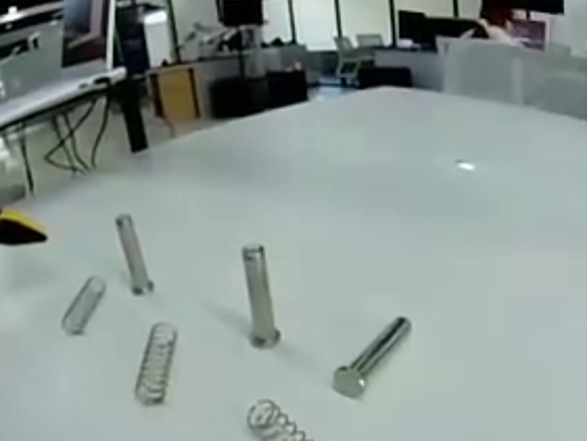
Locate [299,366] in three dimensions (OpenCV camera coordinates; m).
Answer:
(0.004, 0.077, 0.227)

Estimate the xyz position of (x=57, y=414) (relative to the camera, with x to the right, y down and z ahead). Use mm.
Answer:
(-130, 102, 200)

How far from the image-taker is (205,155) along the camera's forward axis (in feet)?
2.230

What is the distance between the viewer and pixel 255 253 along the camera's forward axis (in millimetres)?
223

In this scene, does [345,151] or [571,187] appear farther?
[345,151]

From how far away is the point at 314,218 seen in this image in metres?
0.413

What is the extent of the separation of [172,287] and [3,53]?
5.861m

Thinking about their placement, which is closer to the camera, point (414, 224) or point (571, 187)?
point (414, 224)

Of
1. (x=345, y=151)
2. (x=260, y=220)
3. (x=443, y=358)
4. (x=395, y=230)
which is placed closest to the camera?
(x=443, y=358)

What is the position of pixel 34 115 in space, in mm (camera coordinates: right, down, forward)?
(-345, -163, 527)

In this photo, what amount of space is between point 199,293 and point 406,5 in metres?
5.430

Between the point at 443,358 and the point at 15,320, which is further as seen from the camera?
the point at 15,320

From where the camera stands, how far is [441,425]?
0.181 metres

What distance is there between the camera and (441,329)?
0.248 meters

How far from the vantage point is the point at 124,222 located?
0.286 meters

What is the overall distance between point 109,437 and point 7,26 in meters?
6.071

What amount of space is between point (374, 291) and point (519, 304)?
100 mm

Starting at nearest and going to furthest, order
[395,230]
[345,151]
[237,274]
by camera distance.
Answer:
1. [237,274]
2. [395,230]
3. [345,151]

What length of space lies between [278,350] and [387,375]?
6.3 cm

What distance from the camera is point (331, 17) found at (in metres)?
5.375

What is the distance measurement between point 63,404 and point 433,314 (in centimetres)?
22.7

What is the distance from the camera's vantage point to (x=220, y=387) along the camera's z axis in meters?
0.216

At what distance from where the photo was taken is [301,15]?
5565 mm
